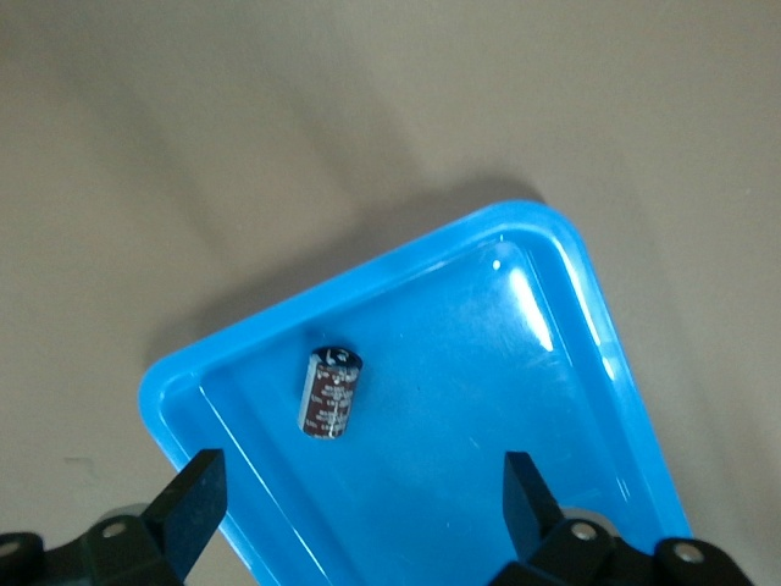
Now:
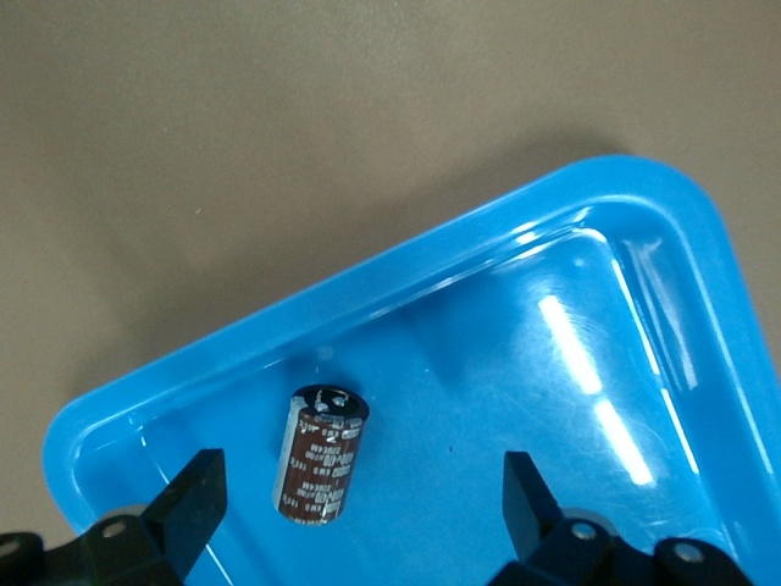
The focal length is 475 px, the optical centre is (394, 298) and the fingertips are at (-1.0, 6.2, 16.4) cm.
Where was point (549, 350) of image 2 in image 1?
[485, 322]
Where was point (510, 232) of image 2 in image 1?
[456, 247]
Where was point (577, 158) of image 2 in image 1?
[497, 199]
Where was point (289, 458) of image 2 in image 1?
[310, 395]
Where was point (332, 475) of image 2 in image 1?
[339, 405]
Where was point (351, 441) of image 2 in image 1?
[351, 383]
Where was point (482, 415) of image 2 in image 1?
[440, 365]
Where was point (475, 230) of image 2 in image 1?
[434, 242]
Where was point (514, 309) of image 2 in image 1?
[461, 294]
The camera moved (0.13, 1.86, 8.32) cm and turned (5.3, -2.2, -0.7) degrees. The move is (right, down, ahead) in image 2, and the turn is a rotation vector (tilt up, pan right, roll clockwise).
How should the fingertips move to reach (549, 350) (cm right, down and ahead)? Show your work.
In image 1: (485, 322)
Lens distortion: small
Corrected for the turn = (485, 322) rotated by (-5.3, 2.2, 0.7) degrees = (504, 368)
Parallax in x = 504 - 549 = -45 px
Pixels from centre = 504 - 394 = 110 px
Depth = (focal length × move right - pixels from centre × move ahead) / parallax = (475 × 0.13 - 110 × 8.32) / (-45) = (61.75 - 915.2) / (-45) = -853.45 / (-45) = 19.0 cm
Right of the camera = (x - centre x) × depth / focal length = (549 - 394) × 19.0 / 475 = 6.2 cm
Down from the camera = (y - centre y) × depth / focal length = (350 - 298) × 19.0 / 475 = 2.1 cm
Offset = (right, down, depth) - fingertips = (6.2, 2.1, 19.0) - (-1.0, 6.2, 16.4) = (7.2, -4.1, 2.6) cm
Between the fingers? no
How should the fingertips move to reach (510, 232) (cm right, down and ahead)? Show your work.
In image 1: (456, 247)
Lens distortion: small
Corrected for the turn = (456, 247) rotated by (-5.3, 2.2, 0.7) degrees = (475, 292)
Parallax in y = 292 - 232 = 60 px
Pixels from centre = 292 - 298 = -6 px
Depth = (focal length × move down - pixels from centre × move ahead) / parallax = (475 × 1.86 - (-6) × 8.32) / 60 = (883.5 - (-49.92)) / 60 = 933.42 / 60 = 15.6 cm
Right of the camera = (x - centre x) × depth / focal length = (510 - 394) × 15.6 / 475 = 3.8 cm
Down from the camera = (y - centre y) × depth / focal length = (232 - 298) × 15.6 / 475 = -2.2 cm
Offset = (right, down, depth) - fingertips = (3.8, -2.2, 15.6) - (-1.0, 6.2, 16.4) = (4.8, -8.4, -0.8) cm
Between the fingers? no
